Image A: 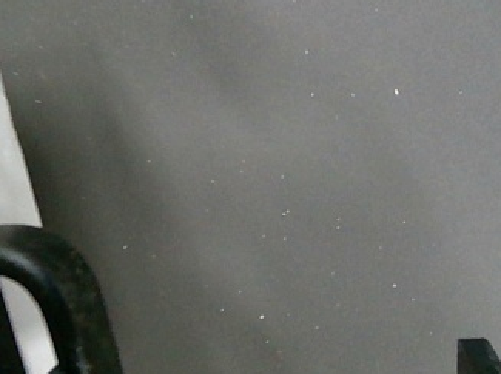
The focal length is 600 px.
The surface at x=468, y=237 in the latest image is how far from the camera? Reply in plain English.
28.1 cm or so.
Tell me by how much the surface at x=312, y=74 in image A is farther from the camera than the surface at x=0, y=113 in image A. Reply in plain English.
The surface at x=312, y=74 in image A sits 10.4 cm further back.
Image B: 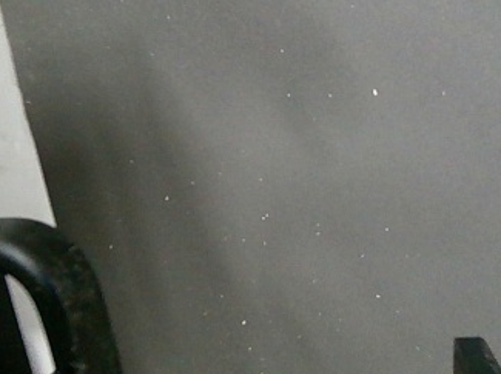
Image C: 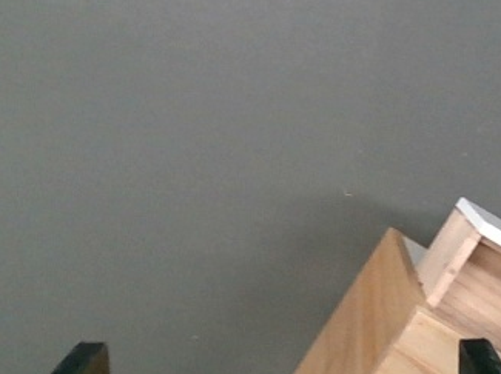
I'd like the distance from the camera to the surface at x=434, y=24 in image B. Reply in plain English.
It's about 24.1 cm away.
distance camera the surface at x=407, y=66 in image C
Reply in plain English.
Roughly 57.2 cm from the viewpoint.
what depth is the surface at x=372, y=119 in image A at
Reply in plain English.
27.3 cm or so.
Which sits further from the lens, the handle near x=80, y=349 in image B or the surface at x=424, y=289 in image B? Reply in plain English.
Farther: the surface at x=424, y=289 in image B
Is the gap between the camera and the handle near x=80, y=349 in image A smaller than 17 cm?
yes
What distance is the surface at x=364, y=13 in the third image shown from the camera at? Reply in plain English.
I'd say 56.6 cm.
